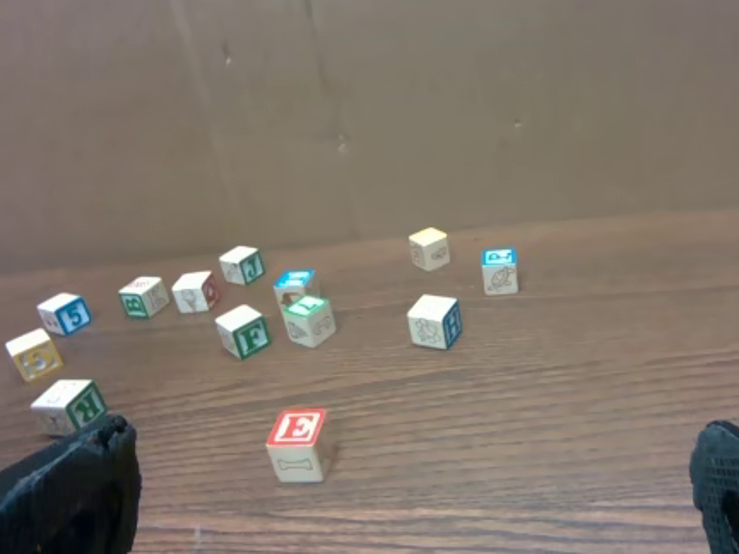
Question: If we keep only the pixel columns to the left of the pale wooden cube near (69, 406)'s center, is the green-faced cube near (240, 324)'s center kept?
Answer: No

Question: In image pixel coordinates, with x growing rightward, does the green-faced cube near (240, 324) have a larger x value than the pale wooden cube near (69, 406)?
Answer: Yes

